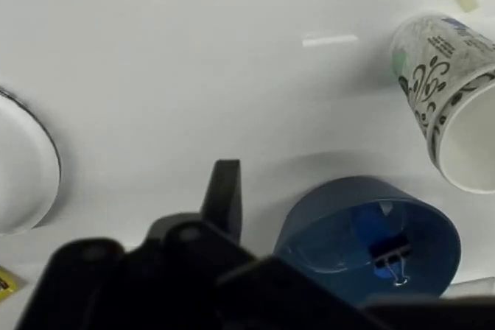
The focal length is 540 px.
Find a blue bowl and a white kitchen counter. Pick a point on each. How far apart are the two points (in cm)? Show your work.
Blue bowl: at (321, 213), depth: about 41.6 cm
White kitchen counter: at (144, 4), depth: about 36.5 cm
Difference in the image plane: about 19.5 cm
Depth difference = 41.6 - 36.5 = 5.1 cm
Total distance = sqrt(difference in the image plane^2 + depth difference^2) = sqrt(19.5^2 + 5.1^2) = 20.2 cm
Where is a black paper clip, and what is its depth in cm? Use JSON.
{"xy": [390, 251], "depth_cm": 44.6}
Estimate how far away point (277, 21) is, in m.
0.39
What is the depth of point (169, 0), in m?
0.37
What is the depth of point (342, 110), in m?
0.44
